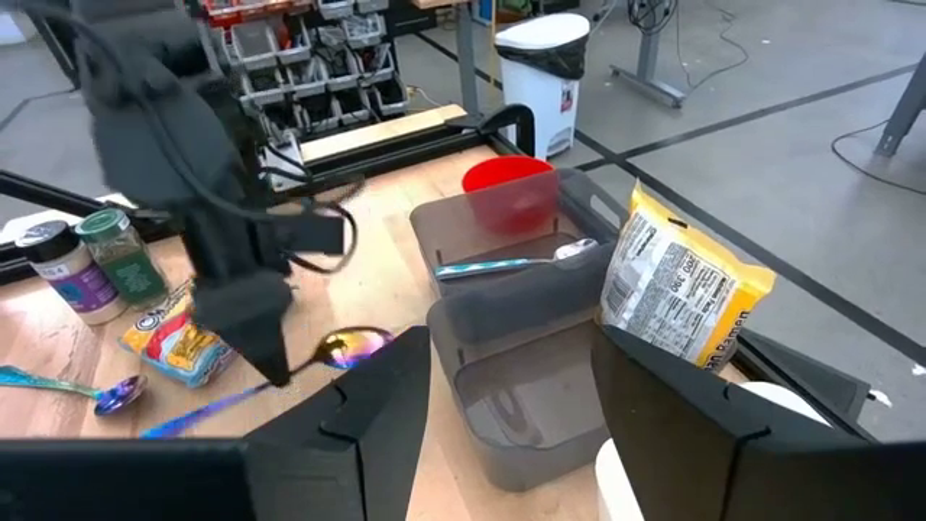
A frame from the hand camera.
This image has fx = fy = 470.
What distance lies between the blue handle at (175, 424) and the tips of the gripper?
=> Something like 16.3in.
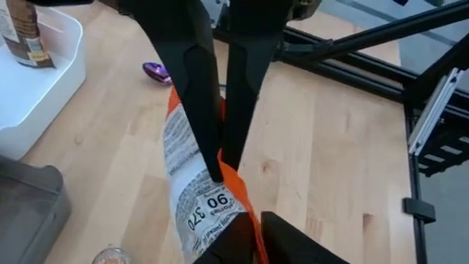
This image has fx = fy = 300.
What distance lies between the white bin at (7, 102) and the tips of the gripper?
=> Something like 16.9in.
